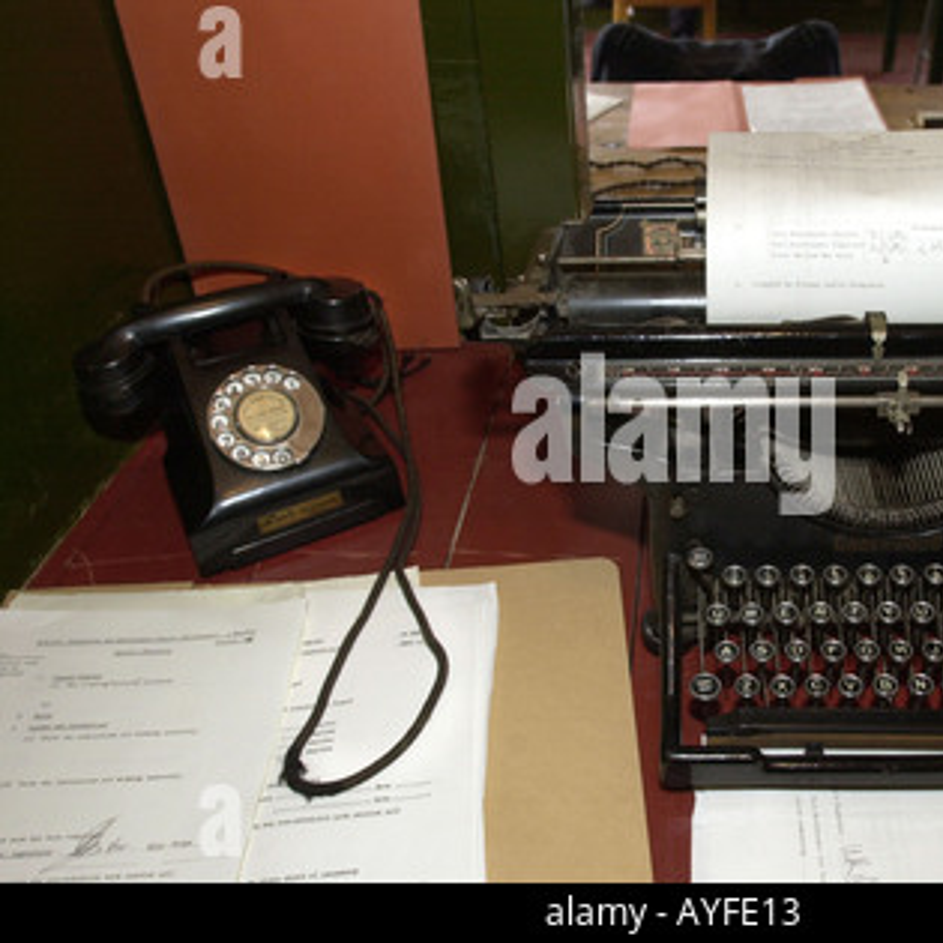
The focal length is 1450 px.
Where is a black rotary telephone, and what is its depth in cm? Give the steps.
Pixel: (273, 438)
Opposite edges: (190, 264), (411, 743)
Span in the image = √((411 − 190)² + (743 − 264)²) = 528 px
Physical span ≈ 31.9 cm
Distance from the camera = focal length × physical span / span in the image = 1450 × 31.9 / 528 = 87.6 cm
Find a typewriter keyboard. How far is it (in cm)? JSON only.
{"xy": [893, 639], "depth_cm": 78.4}
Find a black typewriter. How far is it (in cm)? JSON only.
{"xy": [905, 516], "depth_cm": 78.9}
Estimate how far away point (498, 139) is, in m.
0.962
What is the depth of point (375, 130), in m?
0.943
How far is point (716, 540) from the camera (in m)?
0.794
